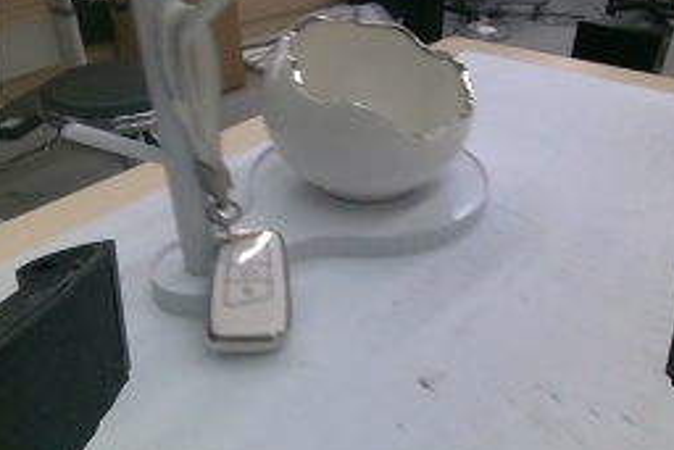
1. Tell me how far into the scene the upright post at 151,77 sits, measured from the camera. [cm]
25.3 cm
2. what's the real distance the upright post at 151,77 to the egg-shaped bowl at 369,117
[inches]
4.6 in
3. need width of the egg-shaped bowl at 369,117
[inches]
4.9 in
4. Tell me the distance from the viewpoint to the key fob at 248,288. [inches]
11.5 in
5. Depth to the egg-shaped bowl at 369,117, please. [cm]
31.2 cm
